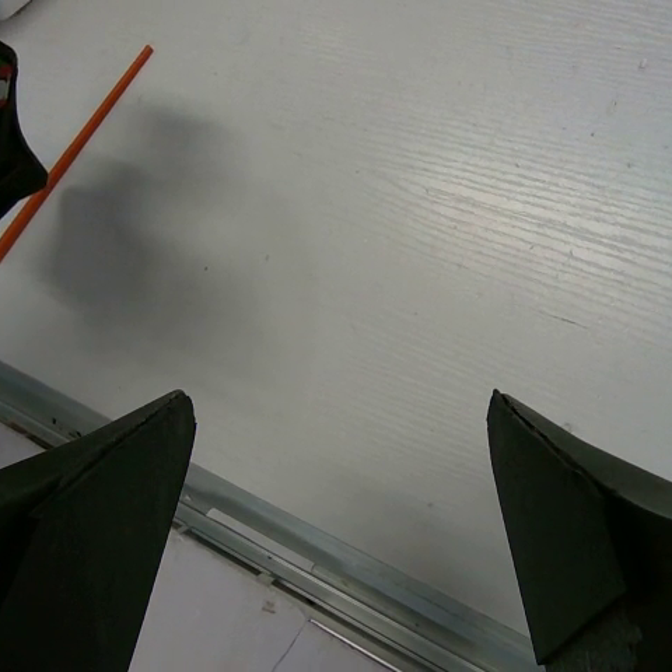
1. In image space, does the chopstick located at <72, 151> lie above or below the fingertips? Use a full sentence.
The chopstick located at <72, 151> appears above the fingertips in the picture.
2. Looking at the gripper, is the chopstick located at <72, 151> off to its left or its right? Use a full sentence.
To center on the chopstick located at <72, 151>, the arm must translate left.
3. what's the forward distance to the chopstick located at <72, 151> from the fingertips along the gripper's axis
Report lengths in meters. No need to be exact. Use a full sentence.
The fingertips would draw even with the chopstick located at <72, 151> after a forward move of 0.25 m.
